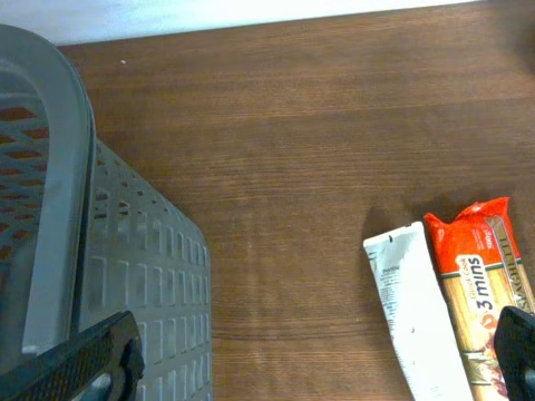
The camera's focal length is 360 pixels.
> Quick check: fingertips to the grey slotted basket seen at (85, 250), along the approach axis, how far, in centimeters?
5.3 cm
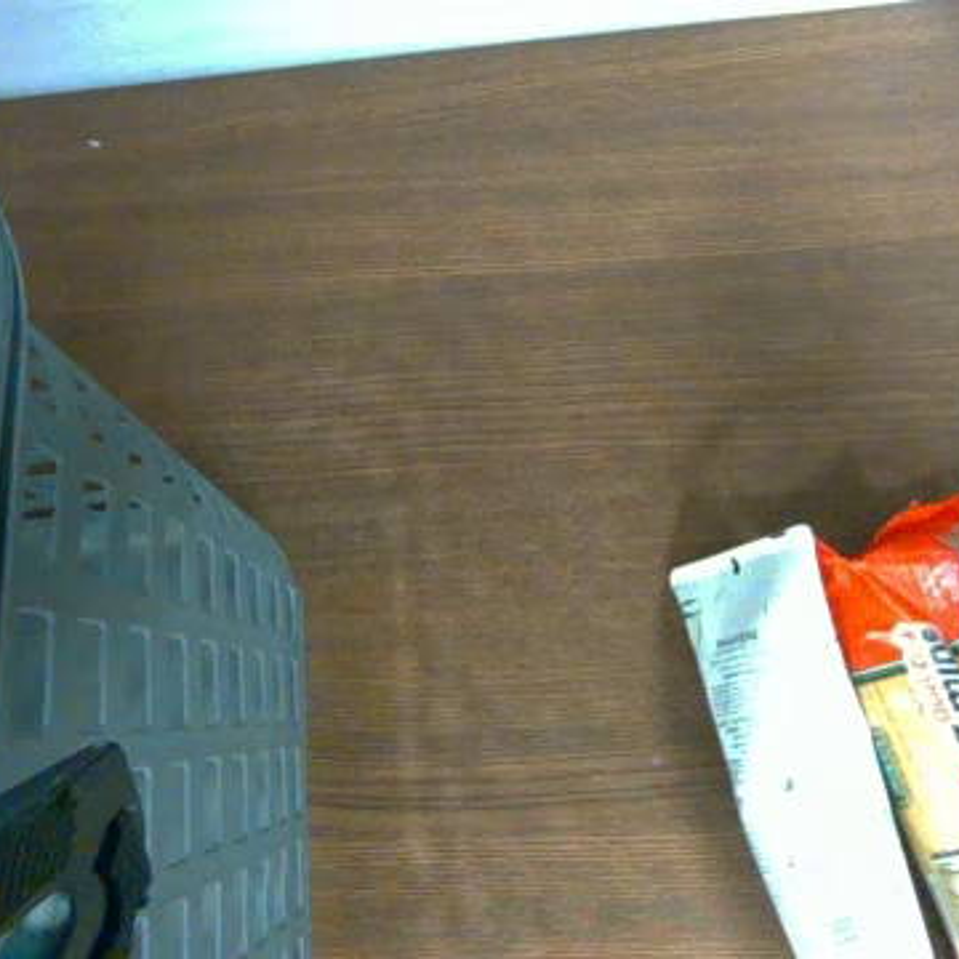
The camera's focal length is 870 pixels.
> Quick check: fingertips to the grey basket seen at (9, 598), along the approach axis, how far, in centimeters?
5.4 cm
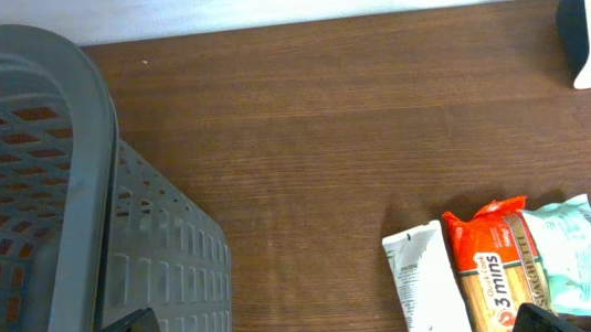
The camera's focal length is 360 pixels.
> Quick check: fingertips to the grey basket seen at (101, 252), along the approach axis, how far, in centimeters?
5.2 cm
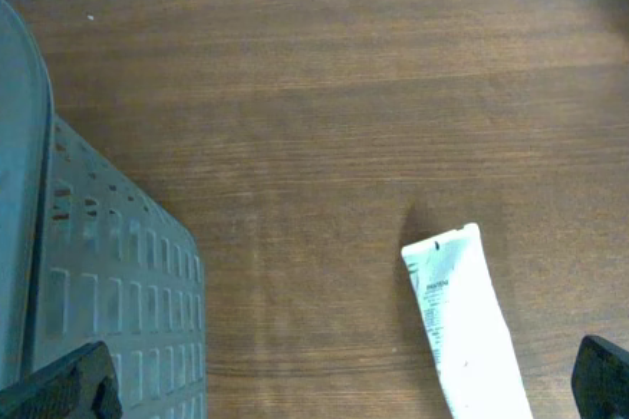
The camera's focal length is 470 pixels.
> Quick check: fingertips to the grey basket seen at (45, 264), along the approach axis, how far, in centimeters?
5.4 cm
